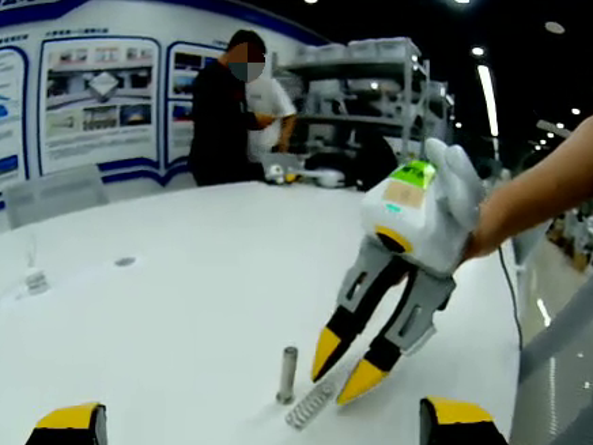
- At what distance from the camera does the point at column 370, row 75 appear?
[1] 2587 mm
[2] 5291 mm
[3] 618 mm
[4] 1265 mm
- [1] 2587 mm
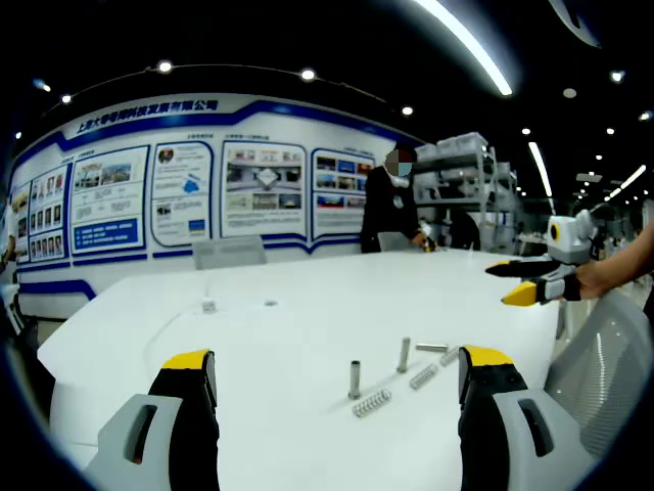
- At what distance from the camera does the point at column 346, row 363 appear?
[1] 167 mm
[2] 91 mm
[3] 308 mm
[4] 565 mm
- [3] 308 mm
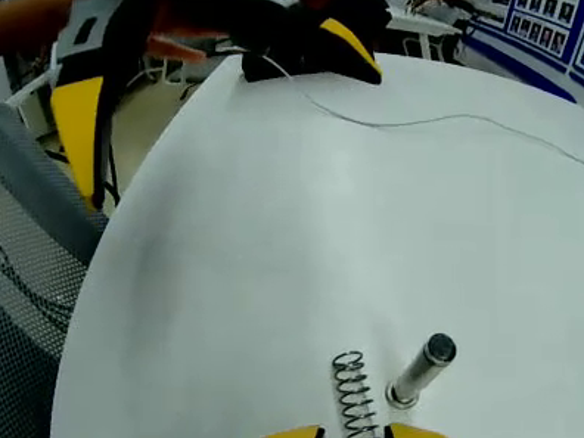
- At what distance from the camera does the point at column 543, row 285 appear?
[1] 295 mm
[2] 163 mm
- [2] 163 mm
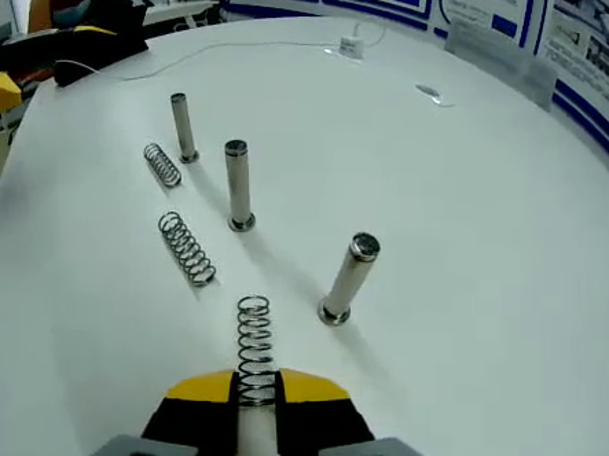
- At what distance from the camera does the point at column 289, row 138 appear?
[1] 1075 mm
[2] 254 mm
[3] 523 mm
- [2] 254 mm
